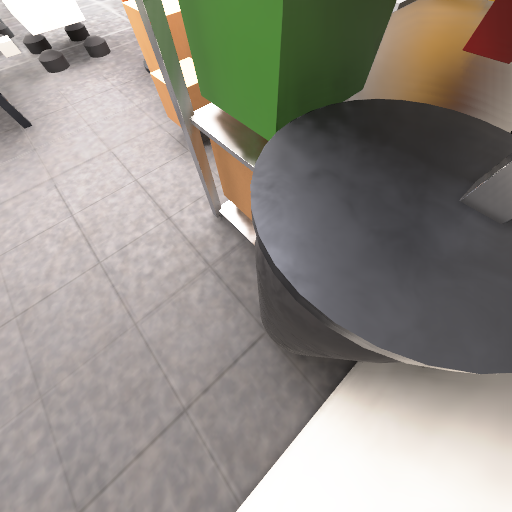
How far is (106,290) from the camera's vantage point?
111.4 centimetres

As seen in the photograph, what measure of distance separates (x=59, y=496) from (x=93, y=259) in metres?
1.04

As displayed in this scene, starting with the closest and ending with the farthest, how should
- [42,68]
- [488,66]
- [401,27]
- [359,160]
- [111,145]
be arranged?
[359,160], [488,66], [401,27], [111,145], [42,68]

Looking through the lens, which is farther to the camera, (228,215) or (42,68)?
(42,68)

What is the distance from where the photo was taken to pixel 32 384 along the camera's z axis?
92.4 cm

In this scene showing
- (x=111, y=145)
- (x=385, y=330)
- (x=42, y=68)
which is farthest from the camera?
(x=42, y=68)

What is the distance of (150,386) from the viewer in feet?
2.97

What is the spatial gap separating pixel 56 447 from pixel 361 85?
1.86m

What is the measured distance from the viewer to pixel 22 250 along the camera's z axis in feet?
4.10

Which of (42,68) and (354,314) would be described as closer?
(354,314)

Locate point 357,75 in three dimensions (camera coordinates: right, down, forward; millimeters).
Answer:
(333, -593, 646)

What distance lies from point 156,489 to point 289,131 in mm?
1266

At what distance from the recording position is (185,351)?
3.161 ft

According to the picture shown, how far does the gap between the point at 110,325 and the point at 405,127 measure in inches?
53.49

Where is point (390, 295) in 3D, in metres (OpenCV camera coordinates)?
(0.141, 0.042, 0.207)

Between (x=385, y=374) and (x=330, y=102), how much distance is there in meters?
0.92

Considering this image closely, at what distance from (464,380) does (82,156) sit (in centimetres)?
248.6

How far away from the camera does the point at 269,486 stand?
0.68 meters

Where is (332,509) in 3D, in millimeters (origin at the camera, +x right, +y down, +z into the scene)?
(165, 546, 424)

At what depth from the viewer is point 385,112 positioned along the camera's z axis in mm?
345

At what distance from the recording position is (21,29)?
9.662ft

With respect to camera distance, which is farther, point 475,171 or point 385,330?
point 475,171

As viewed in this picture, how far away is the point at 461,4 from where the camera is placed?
116.9 centimetres
